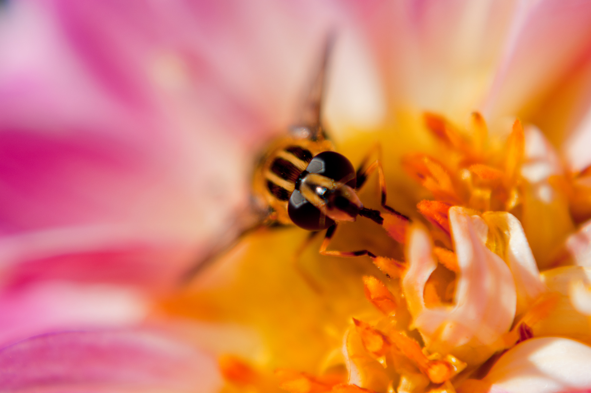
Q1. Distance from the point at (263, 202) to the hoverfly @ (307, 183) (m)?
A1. 0.005 m

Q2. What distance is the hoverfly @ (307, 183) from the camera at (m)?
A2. 0.034 m

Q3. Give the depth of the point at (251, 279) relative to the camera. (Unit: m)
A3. 0.041 m

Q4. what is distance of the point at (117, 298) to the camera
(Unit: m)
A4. 0.041 m

